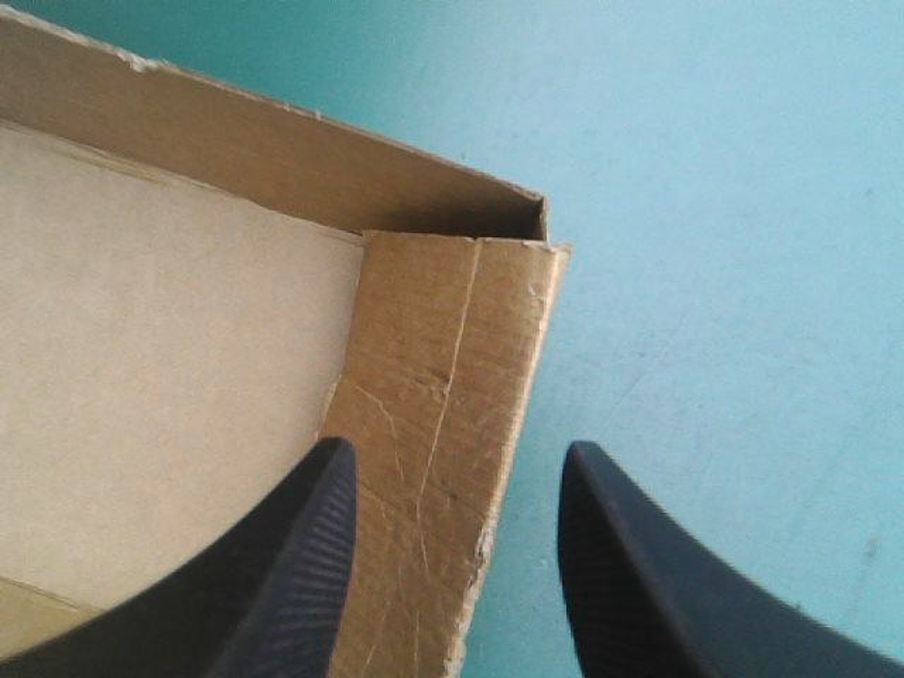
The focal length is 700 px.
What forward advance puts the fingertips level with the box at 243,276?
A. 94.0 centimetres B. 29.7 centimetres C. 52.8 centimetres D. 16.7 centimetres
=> D
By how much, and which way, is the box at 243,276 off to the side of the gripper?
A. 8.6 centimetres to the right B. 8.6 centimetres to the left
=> B
